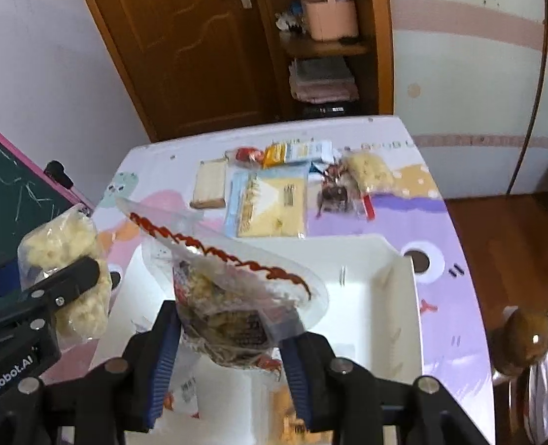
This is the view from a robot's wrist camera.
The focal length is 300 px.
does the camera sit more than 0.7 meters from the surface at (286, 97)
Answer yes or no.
Yes
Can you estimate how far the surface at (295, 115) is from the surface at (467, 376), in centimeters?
Approximately 158.4 centimeters.
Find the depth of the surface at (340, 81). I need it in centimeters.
That's 117.9 centimeters.
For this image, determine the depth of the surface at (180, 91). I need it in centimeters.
It's 156.3 centimeters away.
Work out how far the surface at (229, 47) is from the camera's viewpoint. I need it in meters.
Close to 1.376 meters.
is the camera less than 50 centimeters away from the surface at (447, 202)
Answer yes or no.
No
